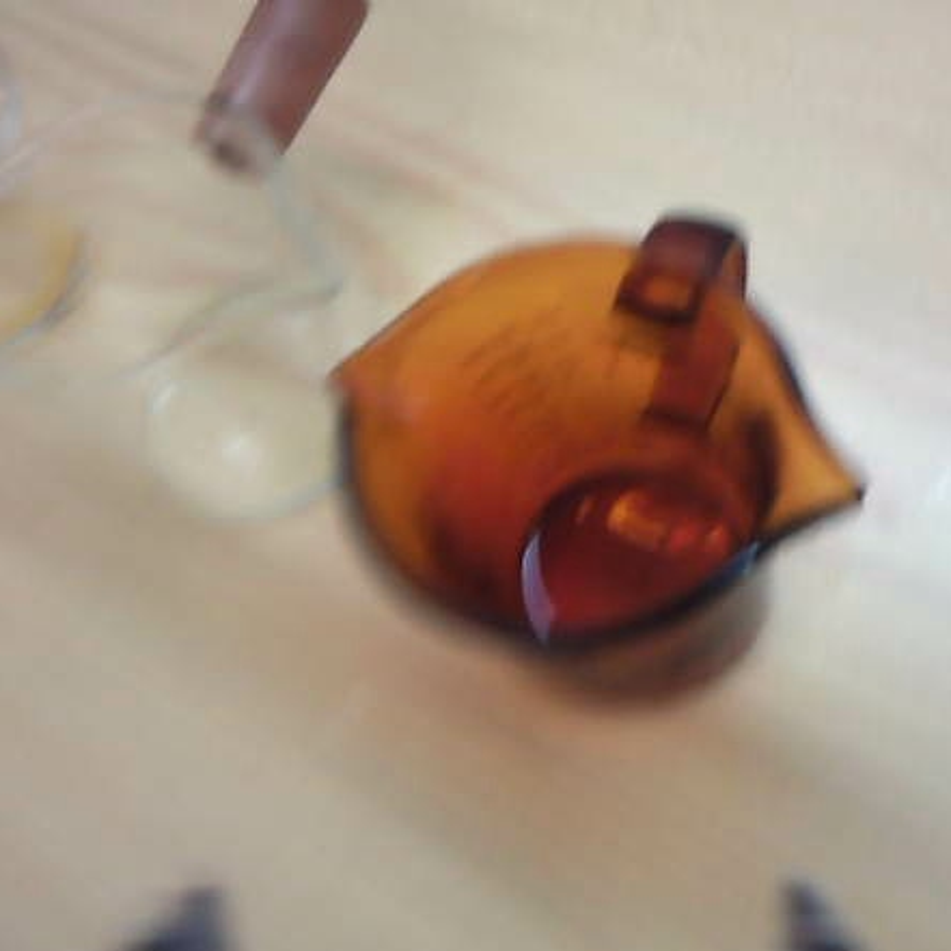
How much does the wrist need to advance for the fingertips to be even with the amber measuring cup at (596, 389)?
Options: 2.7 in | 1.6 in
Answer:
2.7 in
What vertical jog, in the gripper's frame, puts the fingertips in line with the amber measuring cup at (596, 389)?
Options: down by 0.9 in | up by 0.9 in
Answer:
up by 0.9 in
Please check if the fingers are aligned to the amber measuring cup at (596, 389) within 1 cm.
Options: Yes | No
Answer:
No
